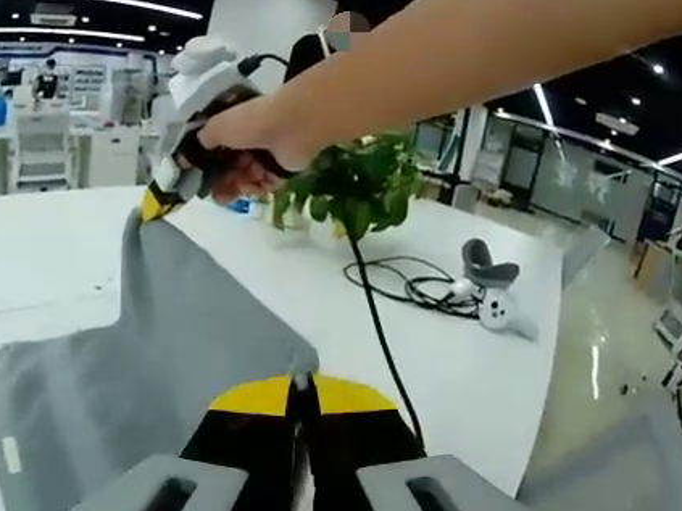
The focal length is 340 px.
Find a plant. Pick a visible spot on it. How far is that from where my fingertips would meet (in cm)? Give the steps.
Where the fingertips would meet: at (309, 355), depth ≈ 12.4 cm
Plant: at (361, 182), depth ≈ 72.0 cm
Forward = object depth − fingertip depth = 72.0 − 12.4 = 59.6 cm
Right of the fingertips ≈ 9.9 cm
Down from the fingertips ≈ -13.5 cm
Total distance = √(forward² + right² + down²) = √(59.6² + 9.9² + (-13.5)²) = 61.9 cm
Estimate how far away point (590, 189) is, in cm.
469.0
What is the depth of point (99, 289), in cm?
45.0
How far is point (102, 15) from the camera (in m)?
4.494
